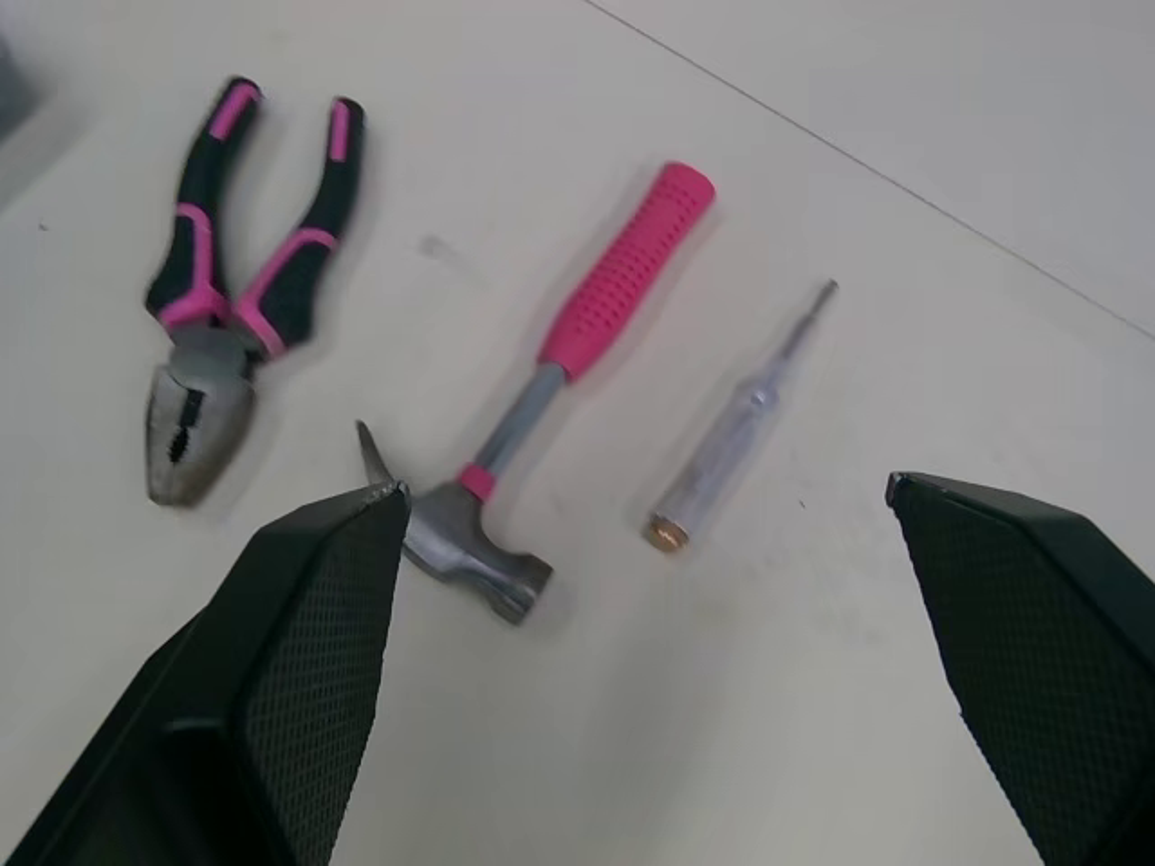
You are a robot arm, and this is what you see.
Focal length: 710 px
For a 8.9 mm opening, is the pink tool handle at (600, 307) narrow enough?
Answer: No
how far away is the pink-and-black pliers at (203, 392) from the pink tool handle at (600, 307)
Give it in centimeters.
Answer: My estimate is 12.5 cm.
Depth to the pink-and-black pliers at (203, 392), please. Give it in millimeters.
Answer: Depth: 206 mm.
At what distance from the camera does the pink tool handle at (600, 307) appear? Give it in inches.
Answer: 9.5 in.
